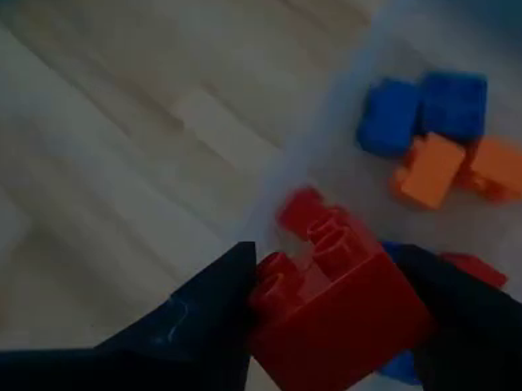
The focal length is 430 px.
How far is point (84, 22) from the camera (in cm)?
25.3
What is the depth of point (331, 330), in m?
0.078
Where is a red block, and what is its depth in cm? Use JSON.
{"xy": [337, 304], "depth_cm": 7.8}
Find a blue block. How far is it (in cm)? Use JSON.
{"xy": [387, 123], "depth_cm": 20.7}
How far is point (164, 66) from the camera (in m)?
0.248
